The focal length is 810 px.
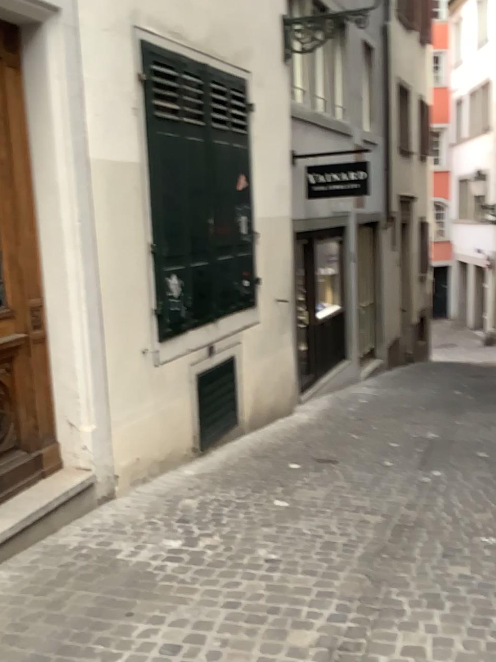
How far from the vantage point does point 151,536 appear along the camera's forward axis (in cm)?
433

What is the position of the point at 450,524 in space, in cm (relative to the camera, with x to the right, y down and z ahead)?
(112, 107, 445)

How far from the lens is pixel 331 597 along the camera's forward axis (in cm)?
350

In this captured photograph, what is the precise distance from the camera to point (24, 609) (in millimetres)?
3396

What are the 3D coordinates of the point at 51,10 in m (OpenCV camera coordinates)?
(-1.07, -1.74, 4.48)

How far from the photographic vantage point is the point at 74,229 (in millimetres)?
4734

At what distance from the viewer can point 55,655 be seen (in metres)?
3.01

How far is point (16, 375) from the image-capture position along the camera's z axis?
15.0ft

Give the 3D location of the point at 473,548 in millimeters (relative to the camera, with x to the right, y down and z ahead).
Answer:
(1141, 1097, 4063)

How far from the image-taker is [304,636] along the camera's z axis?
3139mm

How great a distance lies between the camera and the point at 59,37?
4619 millimetres

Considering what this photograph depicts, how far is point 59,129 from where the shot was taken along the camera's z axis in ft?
15.3
